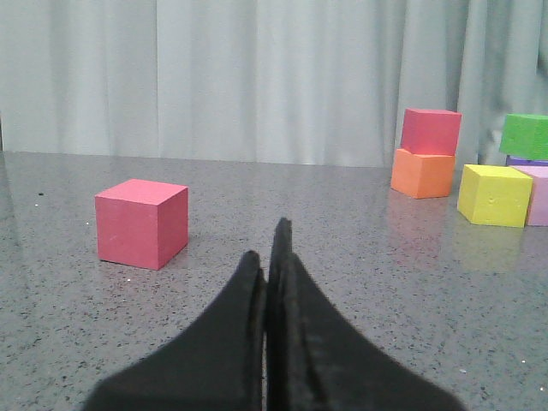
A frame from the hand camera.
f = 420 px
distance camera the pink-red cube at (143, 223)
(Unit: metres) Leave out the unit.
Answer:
0.358
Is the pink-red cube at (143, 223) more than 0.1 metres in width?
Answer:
No.
